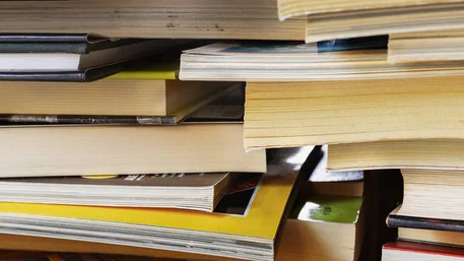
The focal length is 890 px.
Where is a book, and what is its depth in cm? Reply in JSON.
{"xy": [289, 61], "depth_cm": 48.1}
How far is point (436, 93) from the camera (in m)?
0.480
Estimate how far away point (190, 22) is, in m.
0.522
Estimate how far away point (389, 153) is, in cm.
49.8
